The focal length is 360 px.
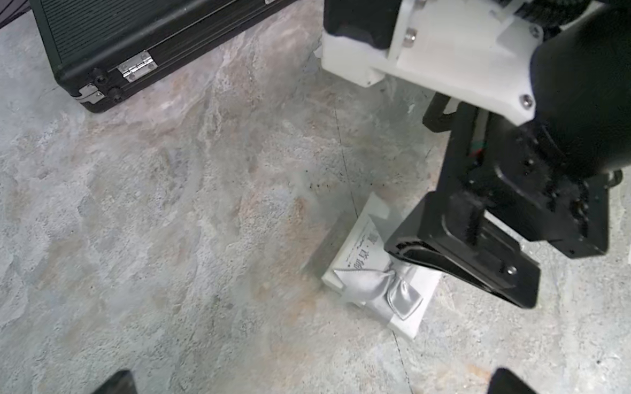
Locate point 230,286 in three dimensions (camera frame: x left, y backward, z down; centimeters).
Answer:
(7.3, -31.1, 7.1)

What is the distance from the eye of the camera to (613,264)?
281 millimetres

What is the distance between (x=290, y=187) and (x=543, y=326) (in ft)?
0.730

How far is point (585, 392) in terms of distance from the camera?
259mm

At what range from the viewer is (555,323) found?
0.896 feet

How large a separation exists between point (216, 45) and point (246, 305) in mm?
260

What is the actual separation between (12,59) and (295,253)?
42.7cm

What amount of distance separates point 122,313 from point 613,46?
0.362 meters

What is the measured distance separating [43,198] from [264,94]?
0.807ft

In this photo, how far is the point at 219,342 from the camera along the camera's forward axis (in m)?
0.298

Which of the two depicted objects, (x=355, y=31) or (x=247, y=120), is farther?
(x=247, y=120)

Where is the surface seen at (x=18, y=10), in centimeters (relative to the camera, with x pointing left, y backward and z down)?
(40.6, -47.3, -23.9)

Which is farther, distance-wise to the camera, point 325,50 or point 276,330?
point 276,330

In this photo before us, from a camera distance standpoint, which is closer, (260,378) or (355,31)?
(355,31)

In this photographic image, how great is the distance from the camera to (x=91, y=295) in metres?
0.326

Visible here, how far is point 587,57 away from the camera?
12.4 cm

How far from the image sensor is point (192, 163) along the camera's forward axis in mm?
352

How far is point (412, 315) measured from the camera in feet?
0.825

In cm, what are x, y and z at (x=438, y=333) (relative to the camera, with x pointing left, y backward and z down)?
(-9.3, -28.0, 9.6)

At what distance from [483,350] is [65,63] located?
0.426 metres

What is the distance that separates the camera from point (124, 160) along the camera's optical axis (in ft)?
1.196

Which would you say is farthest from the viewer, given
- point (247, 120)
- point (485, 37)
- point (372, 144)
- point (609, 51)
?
point (247, 120)

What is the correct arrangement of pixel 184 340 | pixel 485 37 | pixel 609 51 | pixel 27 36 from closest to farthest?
pixel 609 51, pixel 485 37, pixel 184 340, pixel 27 36
